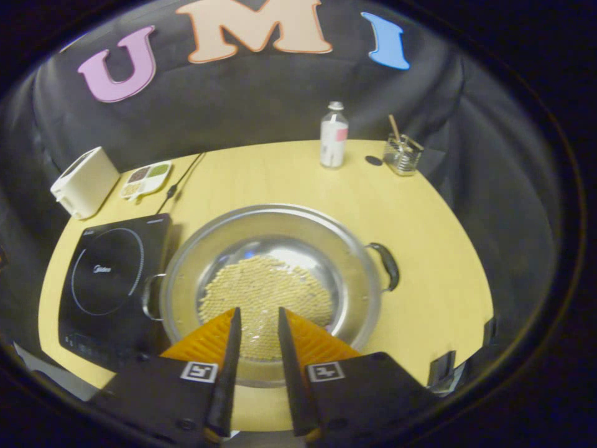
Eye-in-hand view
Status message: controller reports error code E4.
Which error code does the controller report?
The controller reports error code E4.
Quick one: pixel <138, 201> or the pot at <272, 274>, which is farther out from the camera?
pixel <138, 201>
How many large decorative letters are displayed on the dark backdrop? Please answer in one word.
Three
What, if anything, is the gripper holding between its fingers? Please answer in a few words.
Nothing; the gripper is empty.
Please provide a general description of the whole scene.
The wide-angle view shows a light wooden table set against a dark fabric backdrop with colourful letters mounted on it. A large metal pan containing many small, pale yellow pieces rests on the table, with a black cooktop to its left and a bottle and a wire holder behind it. Two gripper fingers with orange parts extend into view from the bottom.
